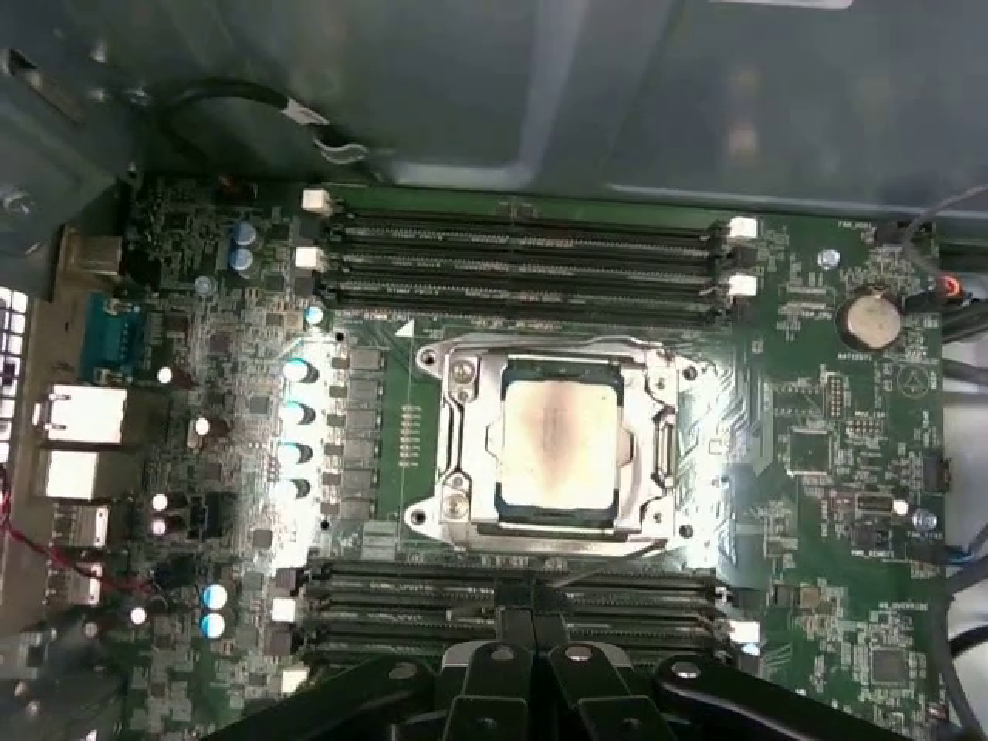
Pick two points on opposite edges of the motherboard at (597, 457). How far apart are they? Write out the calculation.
Actual size ≈ 28.8 cm
Opposite edges: (146, 460), (941, 456)
Size in pixels = √((941 - 146)² + (460 - 456)²) = 795 px
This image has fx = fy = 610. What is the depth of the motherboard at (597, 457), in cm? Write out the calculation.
Depth = focal length × actual size / size in pixels = 610 × 28.8 / 795 = 22.1 cm
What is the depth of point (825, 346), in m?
0.227
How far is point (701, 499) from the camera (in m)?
0.220
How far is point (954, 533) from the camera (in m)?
0.234
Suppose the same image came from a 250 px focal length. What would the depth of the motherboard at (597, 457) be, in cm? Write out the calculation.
Depth = focal length × actual size / size in pixels = 250 × 28.8 / 795 = 9.1 cm
